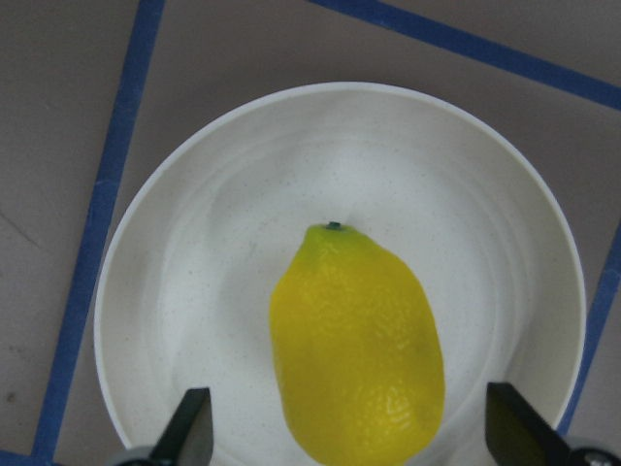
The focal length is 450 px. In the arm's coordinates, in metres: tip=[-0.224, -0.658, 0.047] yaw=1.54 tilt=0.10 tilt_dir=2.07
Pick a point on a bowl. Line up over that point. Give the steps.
Bowl: at (386, 160)
Where the gripper would land: (345, 395)
Offset right in the image ≈ 0.025 m
Offset up in the image ≈ 0.086 m
Image right, in the arm's axes = (cos(yaw), sin(yaw)) = (cos(1.54), sin(1.54)) = (0.031, 1.000)
Image up, in the arm's axes = (-sin(yaw), cos(yaw)) = (-1.000, 0.031)
Move = offset right · image right + offset up · image up = 0.025 · (0.031, 1.000) + 0.086 · (-1.000, 0.031) = (-0.085, 0.028) m
Target = tip + move = (-0.224, -0.658) + (-0.085, 0.028) = (-0.309, -0.630) m
Length of the move = √((-0.085)² + 0.028²) = 0.089 m
Lined up already (within 0.02 m)? 0.089 ≥ 0.02, so no
